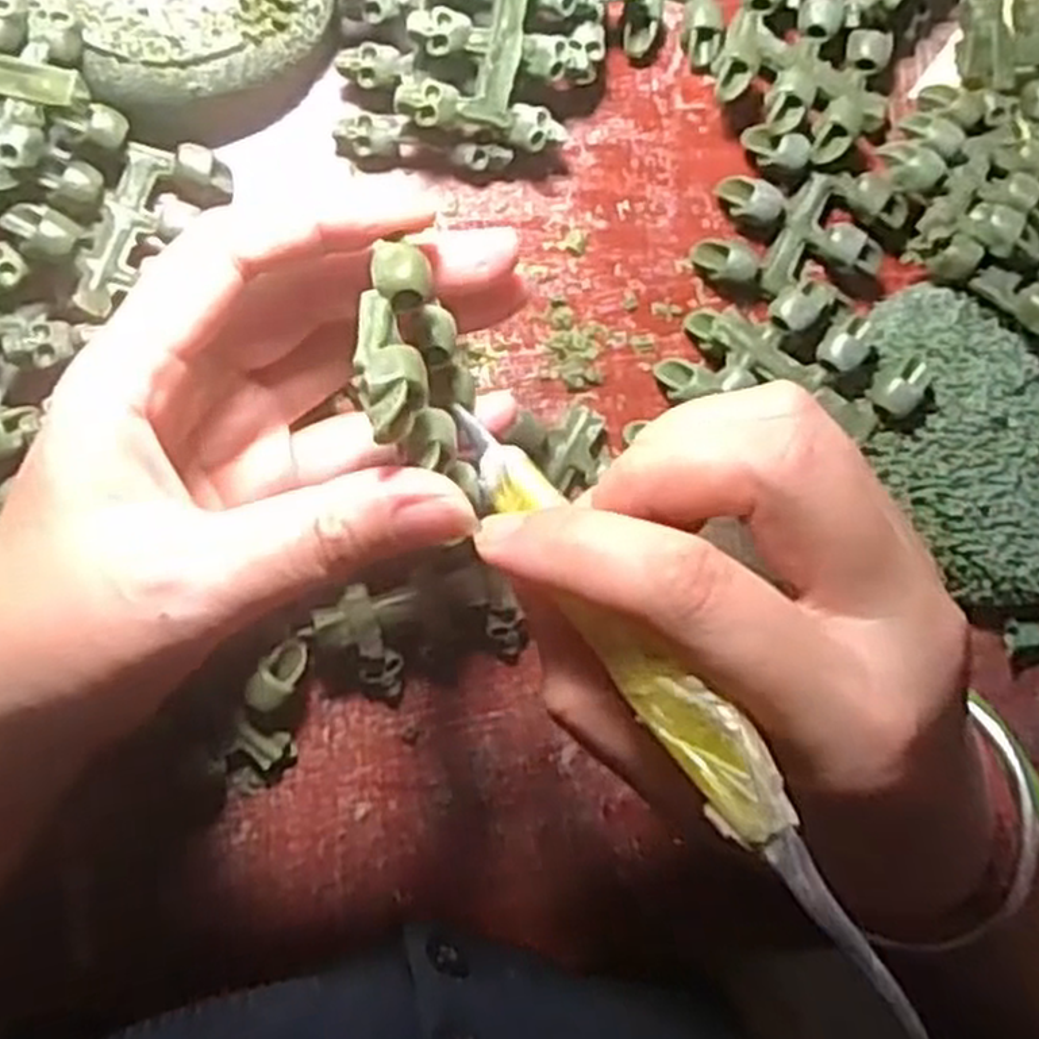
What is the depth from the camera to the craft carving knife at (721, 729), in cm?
21.0
